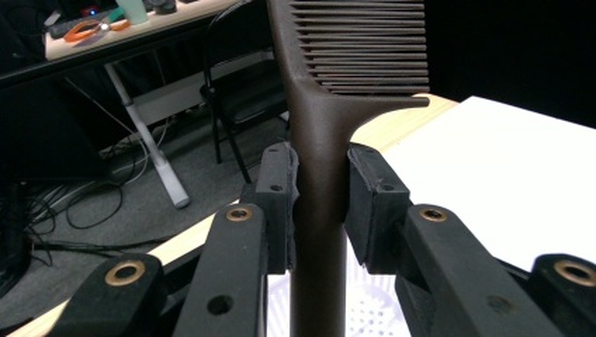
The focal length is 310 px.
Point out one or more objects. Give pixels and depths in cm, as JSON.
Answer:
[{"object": "dark brown comb", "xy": [319, 141], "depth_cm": 9.9}]

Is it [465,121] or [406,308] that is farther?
[465,121]

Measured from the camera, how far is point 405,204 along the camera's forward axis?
0.079 meters

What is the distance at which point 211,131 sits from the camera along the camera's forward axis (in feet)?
5.923

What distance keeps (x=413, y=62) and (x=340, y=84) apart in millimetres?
26

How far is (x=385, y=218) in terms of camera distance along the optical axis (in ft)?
0.263

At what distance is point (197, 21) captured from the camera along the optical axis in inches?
34.92

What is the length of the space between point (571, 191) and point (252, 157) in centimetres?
131.3

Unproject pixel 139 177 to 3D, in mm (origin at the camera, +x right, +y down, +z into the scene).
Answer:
(-809, 46, 1552)

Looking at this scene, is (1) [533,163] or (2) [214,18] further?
(2) [214,18]

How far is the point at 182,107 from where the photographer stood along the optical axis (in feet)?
5.029

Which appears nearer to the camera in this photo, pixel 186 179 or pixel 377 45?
pixel 377 45

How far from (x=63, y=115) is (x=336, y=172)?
140.6 cm

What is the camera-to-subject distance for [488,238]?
0.311 metres

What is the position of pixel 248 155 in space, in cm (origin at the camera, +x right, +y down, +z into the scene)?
(-25.6, -6.9, 156.1)

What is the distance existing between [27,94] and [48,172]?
38.9 centimetres

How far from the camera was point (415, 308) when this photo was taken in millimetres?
70

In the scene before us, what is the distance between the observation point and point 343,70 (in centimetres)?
10.4
